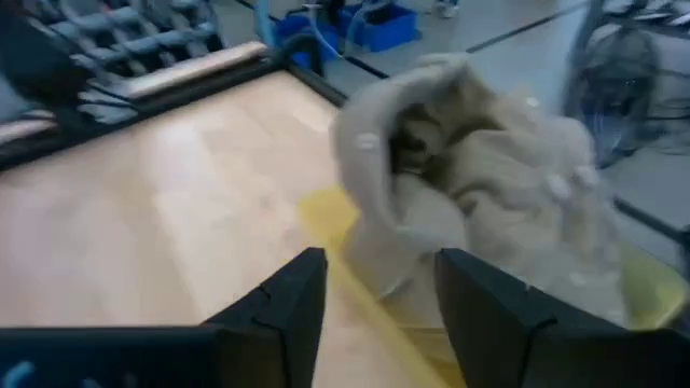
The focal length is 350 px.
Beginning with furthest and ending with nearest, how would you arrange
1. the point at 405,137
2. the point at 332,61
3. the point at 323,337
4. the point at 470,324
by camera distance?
the point at 332,61, the point at 323,337, the point at 405,137, the point at 470,324

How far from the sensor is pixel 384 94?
0.223 meters

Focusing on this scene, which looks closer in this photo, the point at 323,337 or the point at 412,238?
the point at 412,238

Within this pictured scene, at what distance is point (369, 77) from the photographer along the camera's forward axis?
2.475 m

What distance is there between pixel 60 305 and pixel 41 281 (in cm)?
4.9

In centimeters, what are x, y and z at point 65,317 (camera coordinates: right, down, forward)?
(-27.6, 11.8, 33.8)

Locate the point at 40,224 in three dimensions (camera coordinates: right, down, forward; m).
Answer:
(-0.387, 0.035, 0.437)

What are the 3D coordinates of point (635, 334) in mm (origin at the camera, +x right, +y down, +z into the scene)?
(34, 16, 41)

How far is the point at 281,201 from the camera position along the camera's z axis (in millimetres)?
428

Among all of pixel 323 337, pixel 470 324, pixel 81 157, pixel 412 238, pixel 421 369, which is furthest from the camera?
pixel 81 157

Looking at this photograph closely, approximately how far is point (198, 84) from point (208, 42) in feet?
5.639

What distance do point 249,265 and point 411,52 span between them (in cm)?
266.9

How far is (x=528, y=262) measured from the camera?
0.219 m

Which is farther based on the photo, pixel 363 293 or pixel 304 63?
pixel 304 63

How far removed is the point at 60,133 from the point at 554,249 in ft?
2.269

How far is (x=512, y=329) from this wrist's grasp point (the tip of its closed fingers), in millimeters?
49

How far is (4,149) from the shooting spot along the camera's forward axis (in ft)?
1.741

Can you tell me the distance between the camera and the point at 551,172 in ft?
0.794

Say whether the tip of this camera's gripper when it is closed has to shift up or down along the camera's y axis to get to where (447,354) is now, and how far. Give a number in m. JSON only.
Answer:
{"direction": "down", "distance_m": 0.093}

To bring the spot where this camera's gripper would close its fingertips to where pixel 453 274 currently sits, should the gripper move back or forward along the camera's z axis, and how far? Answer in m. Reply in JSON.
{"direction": "back", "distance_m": 0.020}

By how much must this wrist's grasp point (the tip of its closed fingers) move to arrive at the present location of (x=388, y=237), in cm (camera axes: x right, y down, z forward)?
(1.6, 0.7, 11.2)

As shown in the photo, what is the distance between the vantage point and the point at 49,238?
0.417 meters

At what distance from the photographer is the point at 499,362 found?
0.229ft

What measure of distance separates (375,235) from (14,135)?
0.661m

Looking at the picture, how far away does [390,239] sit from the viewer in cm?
22.2

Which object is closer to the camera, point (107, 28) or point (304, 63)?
point (304, 63)

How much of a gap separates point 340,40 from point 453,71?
2.819 meters
